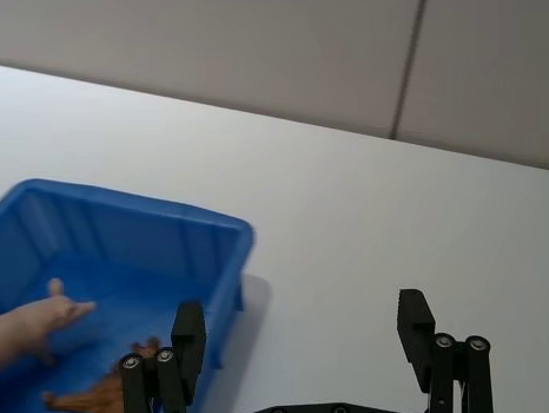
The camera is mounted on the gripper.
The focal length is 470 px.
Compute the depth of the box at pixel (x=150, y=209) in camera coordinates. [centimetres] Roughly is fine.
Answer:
Roughly 32 cm.
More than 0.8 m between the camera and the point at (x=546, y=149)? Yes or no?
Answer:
No.
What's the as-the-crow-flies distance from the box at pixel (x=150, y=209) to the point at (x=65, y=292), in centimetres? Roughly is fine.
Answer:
Around 10 cm, point to point.
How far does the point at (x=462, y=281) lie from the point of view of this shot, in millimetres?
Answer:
I'd estimate 367 mm.
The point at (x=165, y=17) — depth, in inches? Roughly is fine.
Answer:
Approximately 19 in.
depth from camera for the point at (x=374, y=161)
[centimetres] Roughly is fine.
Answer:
Its depth is about 47 cm.
